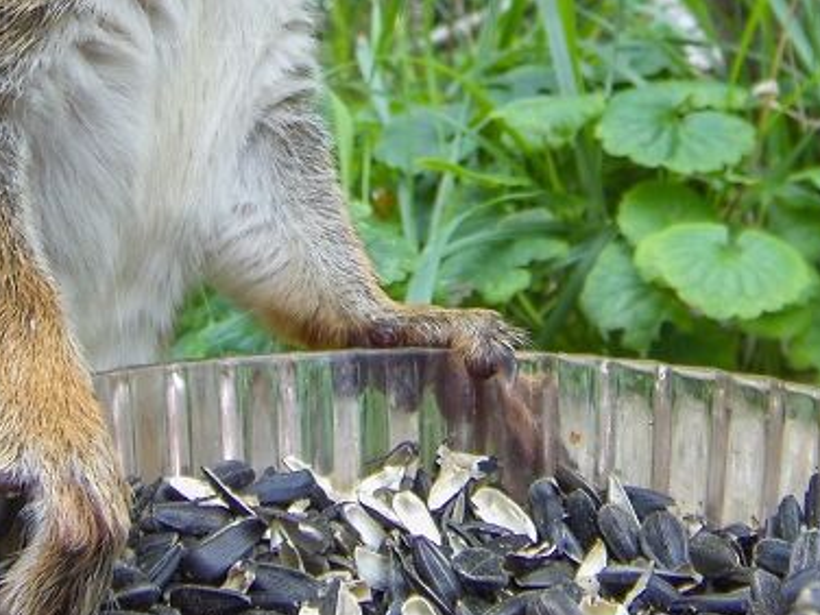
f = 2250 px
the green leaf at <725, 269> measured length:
55 mm
